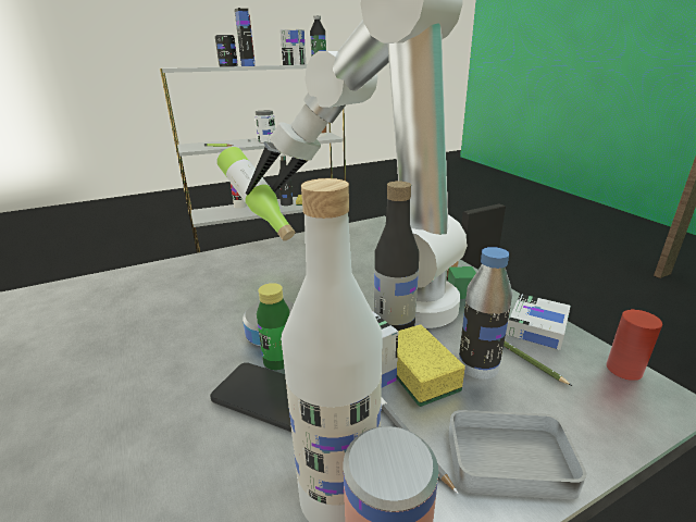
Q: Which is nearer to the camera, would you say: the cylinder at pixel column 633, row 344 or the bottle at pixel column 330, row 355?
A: the bottle
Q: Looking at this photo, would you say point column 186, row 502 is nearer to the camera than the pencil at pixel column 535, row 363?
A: yes
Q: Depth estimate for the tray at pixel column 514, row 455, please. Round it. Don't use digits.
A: forty-two centimetres
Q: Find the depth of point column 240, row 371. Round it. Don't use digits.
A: fifty-four centimetres
